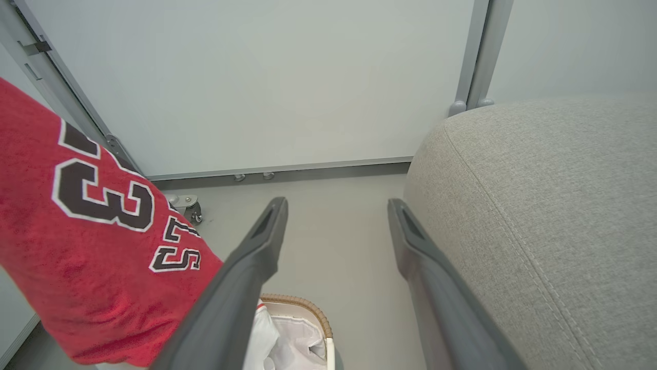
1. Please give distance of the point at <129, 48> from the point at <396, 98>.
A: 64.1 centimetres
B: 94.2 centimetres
A: 64.1 centimetres
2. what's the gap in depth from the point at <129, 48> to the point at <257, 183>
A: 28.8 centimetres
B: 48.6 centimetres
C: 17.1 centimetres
A: 28.8 centimetres
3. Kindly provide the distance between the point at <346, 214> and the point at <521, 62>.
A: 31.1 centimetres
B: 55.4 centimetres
B: 55.4 centimetres
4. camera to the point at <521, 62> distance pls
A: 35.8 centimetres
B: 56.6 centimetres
B: 56.6 centimetres
